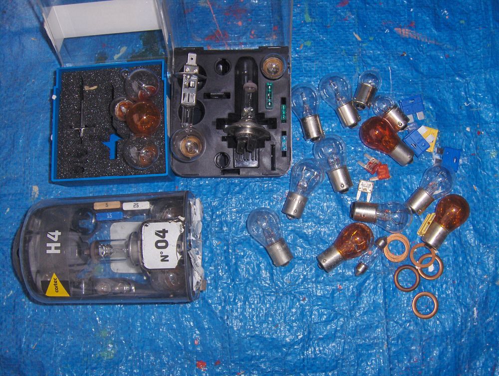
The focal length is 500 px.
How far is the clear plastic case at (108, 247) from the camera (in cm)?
39.2
